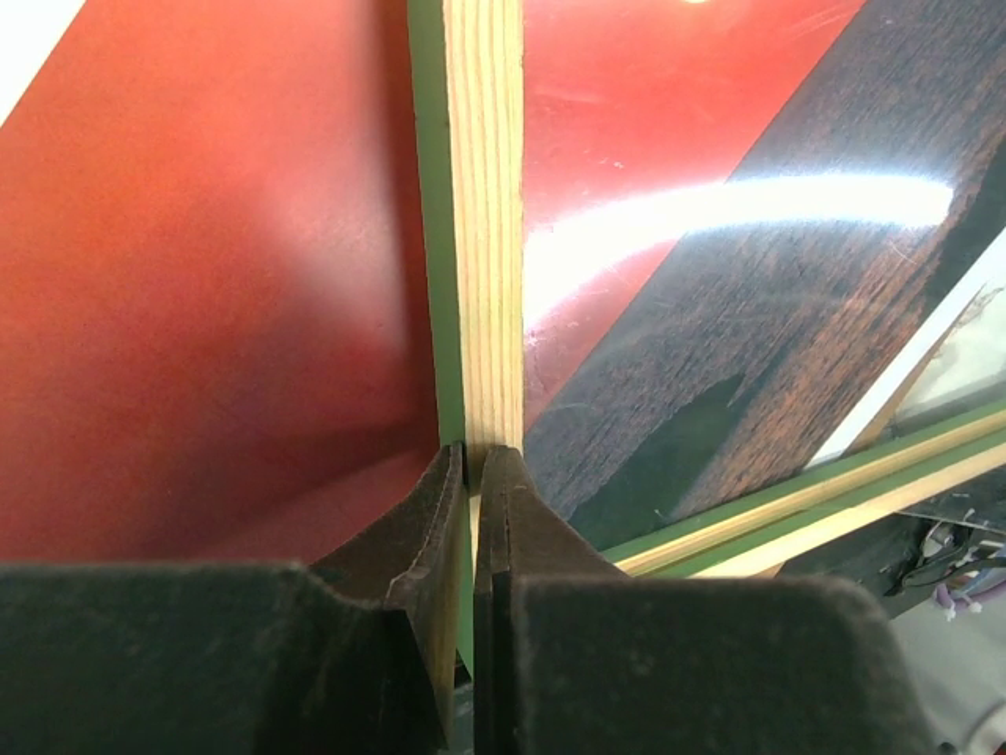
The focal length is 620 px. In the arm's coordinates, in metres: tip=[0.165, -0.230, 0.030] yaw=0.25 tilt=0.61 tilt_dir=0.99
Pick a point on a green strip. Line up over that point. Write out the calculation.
Green strip: pixel (822, 472)
Spot straight below the gripper: (452, 428)
Error right in the image ~ 0.162 m
Error up in the image ~ -0.065 m
Image right, in the arm's axes = (cos(yaw), sin(yaw)) = (cos(0.25), sin(0.25)) = (0.969, 0.247)
Image up, in the arm's axes = (-sin(yaw), cos(yaw)) = (-0.247, 0.969)
Move = error right * image right + error up * image up = 0.162 * (0.969, 0.247) + (-0.065) * (-0.247, 0.969) = (0.173, -0.023) m
Goal = tip + move = (0.165, -0.230) + (0.173, -0.023) = (0.338, -0.253) m
Distance to move = sqrt(0.173**2 + (-0.023)**2) = 0.175 m
Lined up before moving (within 0.02 m)? 0.175 >= 0.02, so no
